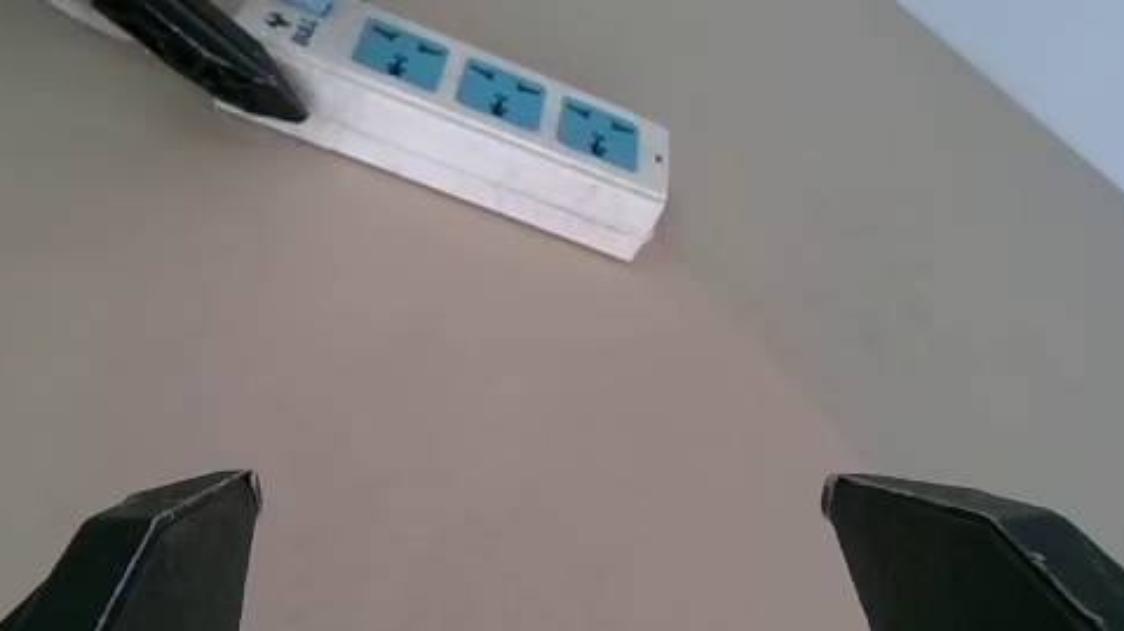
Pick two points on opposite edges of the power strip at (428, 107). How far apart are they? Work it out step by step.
Physical size ≈ 16.0 cm
Opposite edges: (266, 46), (665, 197)
Apparent size = √((665 − 266)² + (197 − 46)²) = 427 px
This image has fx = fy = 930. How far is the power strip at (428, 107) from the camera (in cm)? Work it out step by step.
Distance = focal length × physical size ÷ apparent size = 930 × 16.0 ÷ 427 = 34.8 cm
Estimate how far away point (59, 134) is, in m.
0.321
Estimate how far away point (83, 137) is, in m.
0.325
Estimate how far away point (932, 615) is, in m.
0.082
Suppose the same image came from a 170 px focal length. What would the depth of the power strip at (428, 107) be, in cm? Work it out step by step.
Distance = focal length × physical size ÷ apparent size = 170 × 16.0 ÷ 427 = 6.4 cm
